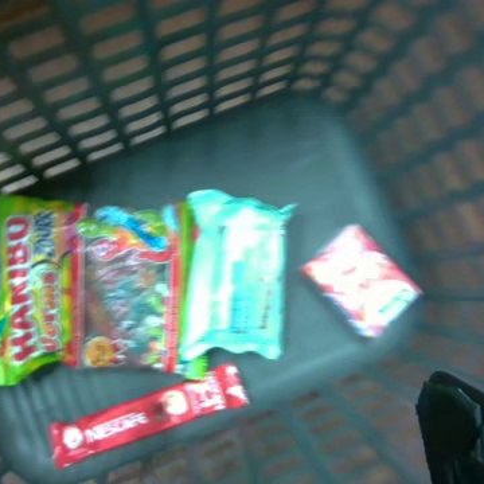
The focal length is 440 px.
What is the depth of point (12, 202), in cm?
33.0
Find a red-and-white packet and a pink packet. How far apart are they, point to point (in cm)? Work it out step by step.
Red-and-white packet: pixel (137, 418), depth: about 33.8 cm
Pink packet: pixel (358, 276), depth: about 33.3 cm
Difference across the image: about 20.3 cm
Depth difference = 33.8 - 33.3 = 0.5 cm
Total distance = sqrt(difference across the image^2 + depth difference^2) = sqrt(20.3^2 + 0.5^2) = 20.3 cm
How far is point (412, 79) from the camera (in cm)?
26.6
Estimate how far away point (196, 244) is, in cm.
33.0
